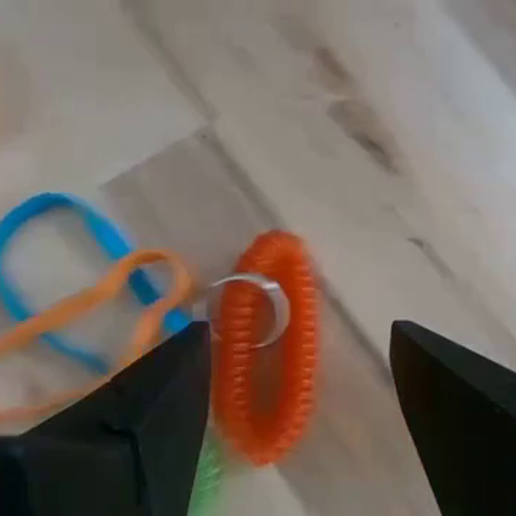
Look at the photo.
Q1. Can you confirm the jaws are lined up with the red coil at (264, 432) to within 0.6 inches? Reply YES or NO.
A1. NO

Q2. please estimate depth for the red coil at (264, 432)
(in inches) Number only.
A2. 5.0

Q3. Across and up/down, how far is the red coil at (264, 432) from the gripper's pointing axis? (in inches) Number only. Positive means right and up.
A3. (-0.4, -1.3)

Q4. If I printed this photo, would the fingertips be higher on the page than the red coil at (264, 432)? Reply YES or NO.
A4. YES

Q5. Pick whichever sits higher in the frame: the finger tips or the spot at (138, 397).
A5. the finger tips

